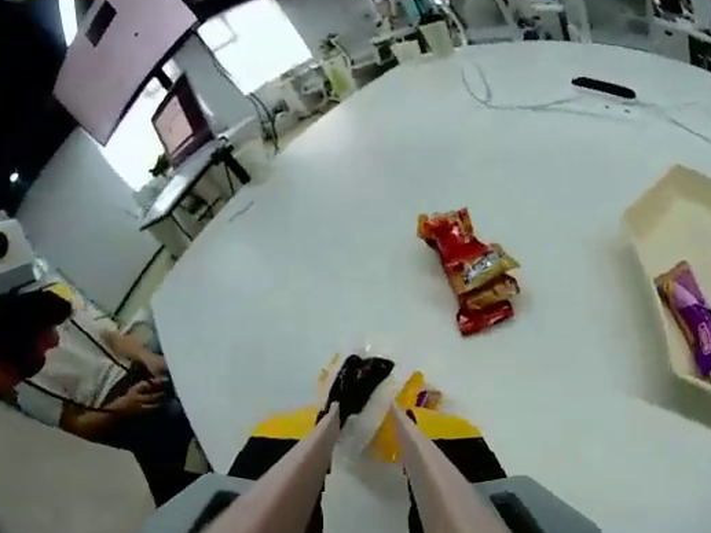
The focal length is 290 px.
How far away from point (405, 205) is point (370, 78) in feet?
12.206

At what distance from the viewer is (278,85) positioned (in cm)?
384.5

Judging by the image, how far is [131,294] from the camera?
11.197 feet

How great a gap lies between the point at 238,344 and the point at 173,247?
294.8cm

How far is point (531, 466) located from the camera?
105 mm

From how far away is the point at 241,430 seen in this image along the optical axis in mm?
208

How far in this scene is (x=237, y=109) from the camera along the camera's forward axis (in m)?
3.923

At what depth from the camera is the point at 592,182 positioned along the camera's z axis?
0.195 m

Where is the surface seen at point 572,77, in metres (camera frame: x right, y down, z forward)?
(0.387, -0.350, 0.330)

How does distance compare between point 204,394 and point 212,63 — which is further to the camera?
point 212,63

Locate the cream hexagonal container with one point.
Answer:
(692,197)

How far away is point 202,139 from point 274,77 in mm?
4564

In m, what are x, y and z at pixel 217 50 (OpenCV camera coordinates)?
(-2.258, -3.517, 3.345)

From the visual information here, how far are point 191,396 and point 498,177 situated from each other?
1.317ft

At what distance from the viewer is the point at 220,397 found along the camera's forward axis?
0.244m

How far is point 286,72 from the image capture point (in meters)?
3.834

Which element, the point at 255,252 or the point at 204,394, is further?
the point at 255,252

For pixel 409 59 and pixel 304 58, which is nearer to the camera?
pixel 409 59
